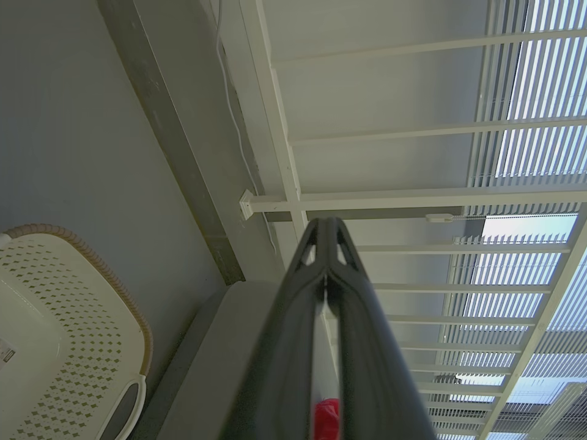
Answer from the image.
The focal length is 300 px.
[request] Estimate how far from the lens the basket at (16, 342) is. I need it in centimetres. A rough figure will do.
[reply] 41 centimetres
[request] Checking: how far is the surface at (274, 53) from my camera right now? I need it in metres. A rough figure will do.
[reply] 0.66 metres
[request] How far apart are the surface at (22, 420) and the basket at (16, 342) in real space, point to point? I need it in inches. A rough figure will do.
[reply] 4 inches
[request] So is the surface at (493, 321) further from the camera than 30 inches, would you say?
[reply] yep
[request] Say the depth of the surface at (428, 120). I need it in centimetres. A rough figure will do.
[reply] 88 centimetres
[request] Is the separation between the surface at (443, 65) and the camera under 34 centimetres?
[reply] nope
